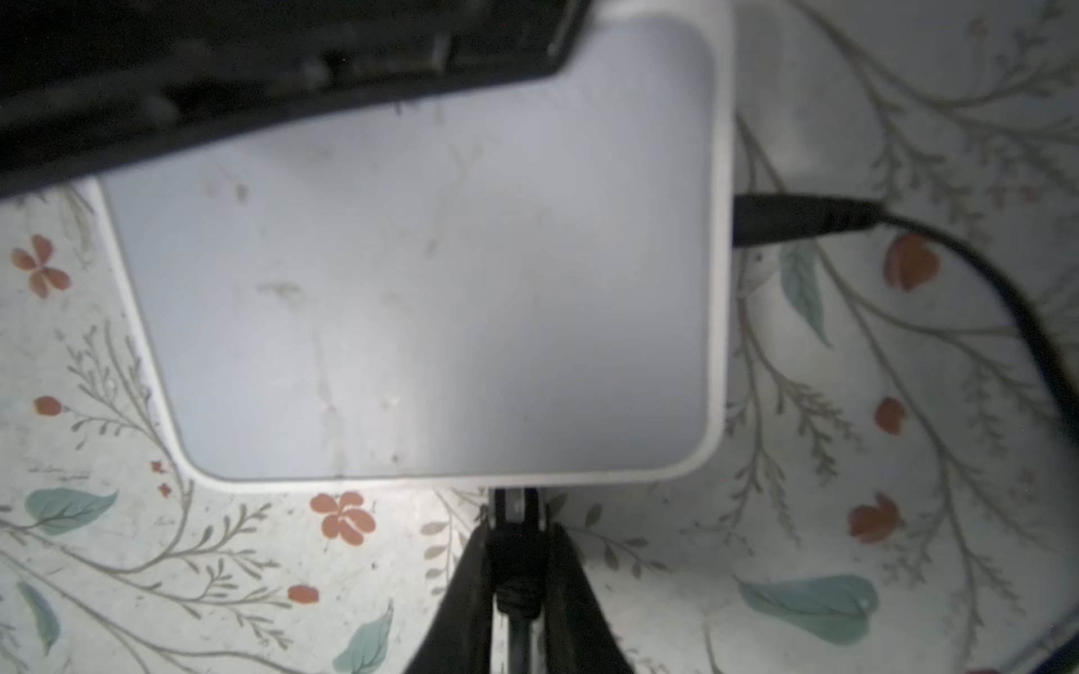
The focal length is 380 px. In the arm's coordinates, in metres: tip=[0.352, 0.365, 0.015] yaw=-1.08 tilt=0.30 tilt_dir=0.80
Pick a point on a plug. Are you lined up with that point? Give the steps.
Plug: pixel (517, 555)
Where the gripper would land: (515, 545)
Gap right in the picture ≈ 0.002 m
Gap up in the picture ≈ 0.009 m, after correcting for the viewing angle (in raw pixels, the point is below the landing spot)
Picture right, in the arm's axes = (cos(yaw), sin(yaw)) = (cos(-1.08), sin(-1.08)) = (0.471, -0.882)
Picture up, in the arm's axes = (-sin(yaw), cos(yaw)) = (0.882, 0.471)
Move = gap right · picture right + gap up · picture up = 0.002 · (0.471, -0.882) + 0.009 · (0.882, 0.471) = (0.009, 0.002) m
Goal = tip + move = (0.352, 0.365) + (0.009, 0.002) = (0.361, 0.367) m
Distance to move = √(0.009² + 0.002²) = 0.009 m
Lined up (within 0.02 m)? 0.009 < 0.02, so yes
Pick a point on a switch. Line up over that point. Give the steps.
Switch: pixel (420, 292)
Where the gripper would land: (515, 545)
Gap right in the picture ≈ -0.014 m
Gap up in the picture ≈ 0.061 m
Picture right, in the arm's axes = (cos(yaw), sin(yaw)) = (cos(-1.08), sin(-1.08)) = (0.471, -0.882)
Picture up, in the arm's axes = (-sin(yaw), cos(yaw)) = (0.882, 0.471)
Move = gap right · picture right + gap up · picture up = -0.014 · (0.471, -0.882) + 0.061 · (0.882, 0.471) = (0.047, 0.041) m
Goal = tip + move = (0.352, 0.365) + (0.047, 0.041) = (0.399, 0.406) m
Distance to move = √(0.047² + 0.041²) = 0.062 m
Lined up before moving (within 0.02 m)? 0.062 ≥ 0.02, so no
